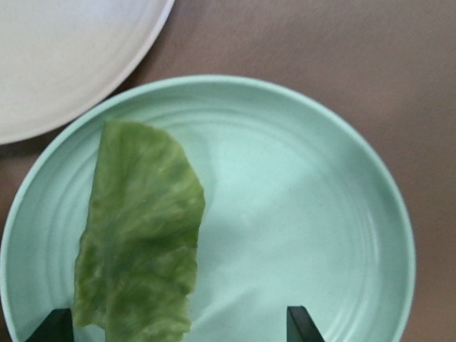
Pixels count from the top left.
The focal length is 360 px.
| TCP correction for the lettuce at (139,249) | left by 20 millimeters, up by 25 millimeters |
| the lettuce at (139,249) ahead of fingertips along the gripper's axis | 13 millimeters |
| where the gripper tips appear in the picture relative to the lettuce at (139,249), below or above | below |
